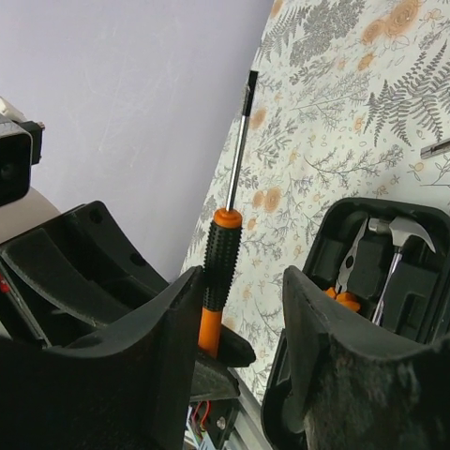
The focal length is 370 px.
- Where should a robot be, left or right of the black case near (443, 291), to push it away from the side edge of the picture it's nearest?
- Right.
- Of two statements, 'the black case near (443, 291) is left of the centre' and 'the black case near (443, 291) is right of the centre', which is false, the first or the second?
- The first.
